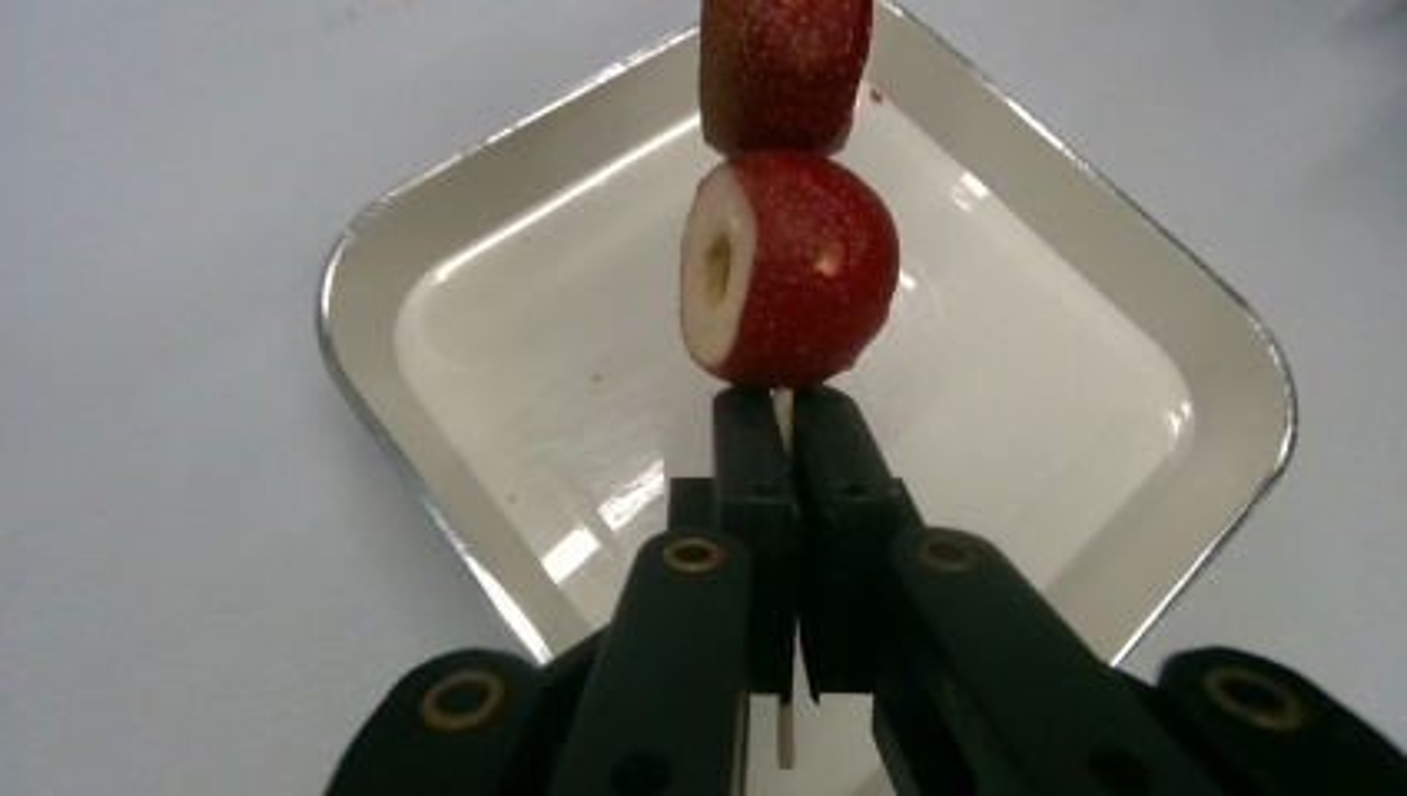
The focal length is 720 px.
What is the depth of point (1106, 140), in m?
0.19
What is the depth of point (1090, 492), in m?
0.15
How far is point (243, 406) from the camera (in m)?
0.14
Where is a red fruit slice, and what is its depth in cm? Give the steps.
Position in the image: (788, 257)
Edge pixels: (789, 154), (789, 386)
Size in pixels = 386 − 154 = 232 px
True size ≈ 3.0 cm
Depth = focal length × true size / size in pixels = 720 × 3.0 / 232 = 9.3 cm
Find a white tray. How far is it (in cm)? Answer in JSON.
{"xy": [1066, 383], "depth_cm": 15.6}
